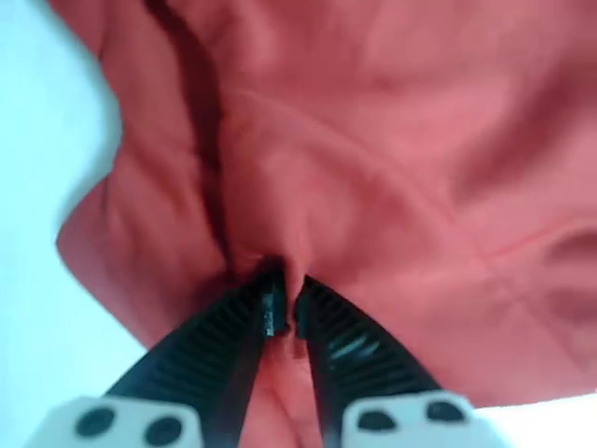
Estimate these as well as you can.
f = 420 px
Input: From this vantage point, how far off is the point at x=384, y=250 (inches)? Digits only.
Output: 5.1
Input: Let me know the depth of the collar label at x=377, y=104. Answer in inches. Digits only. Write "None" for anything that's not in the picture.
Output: None
